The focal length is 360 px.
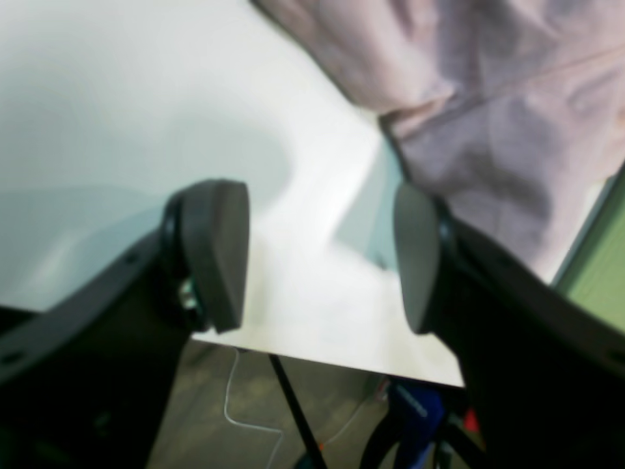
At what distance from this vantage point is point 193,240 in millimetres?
79

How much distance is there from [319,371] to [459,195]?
1.071m

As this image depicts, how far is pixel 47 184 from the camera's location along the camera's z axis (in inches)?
4.45

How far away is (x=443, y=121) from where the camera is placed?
0.453ft

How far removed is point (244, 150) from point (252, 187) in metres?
0.014

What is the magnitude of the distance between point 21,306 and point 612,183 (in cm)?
29.2

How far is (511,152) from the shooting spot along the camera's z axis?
0.432ft

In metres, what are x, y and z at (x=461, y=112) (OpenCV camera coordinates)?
(0.057, -0.047, 0.135)

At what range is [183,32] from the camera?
112 millimetres

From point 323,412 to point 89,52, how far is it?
1.253 metres

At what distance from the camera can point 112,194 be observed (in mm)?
120

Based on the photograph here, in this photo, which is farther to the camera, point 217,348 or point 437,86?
point 217,348

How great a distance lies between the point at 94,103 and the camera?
110 mm

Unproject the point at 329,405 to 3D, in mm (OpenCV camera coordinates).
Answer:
(56, 565, 1177)

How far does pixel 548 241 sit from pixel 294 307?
10.7 centimetres

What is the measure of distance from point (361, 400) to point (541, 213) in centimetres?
123.6

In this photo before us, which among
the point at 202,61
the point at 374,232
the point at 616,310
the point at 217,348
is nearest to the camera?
the point at 202,61

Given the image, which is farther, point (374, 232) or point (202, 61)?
point (374, 232)

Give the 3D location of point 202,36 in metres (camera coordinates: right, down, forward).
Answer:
(-0.035, -0.063, 0.114)

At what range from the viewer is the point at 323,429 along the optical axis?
1200 mm

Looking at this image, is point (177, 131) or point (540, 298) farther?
point (177, 131)

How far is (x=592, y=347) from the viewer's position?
54mm

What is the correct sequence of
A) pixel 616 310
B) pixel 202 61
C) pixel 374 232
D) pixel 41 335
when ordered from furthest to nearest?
1. pixel 616 310
2. pixel 374 232
3. pixel 202 61
4. pixel 41 335
